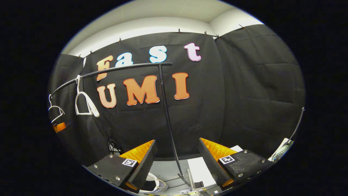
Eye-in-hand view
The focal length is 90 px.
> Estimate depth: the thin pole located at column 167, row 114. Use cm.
44.0
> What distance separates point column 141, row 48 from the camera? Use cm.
87.9
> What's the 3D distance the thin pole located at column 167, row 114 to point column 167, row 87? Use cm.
57.7
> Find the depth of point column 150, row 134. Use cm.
100.2
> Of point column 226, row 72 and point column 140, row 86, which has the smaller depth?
point column 140, row 86
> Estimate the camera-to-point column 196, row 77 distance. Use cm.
100.2
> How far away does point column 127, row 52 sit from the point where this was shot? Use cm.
85.5
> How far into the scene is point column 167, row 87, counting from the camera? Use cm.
95.9
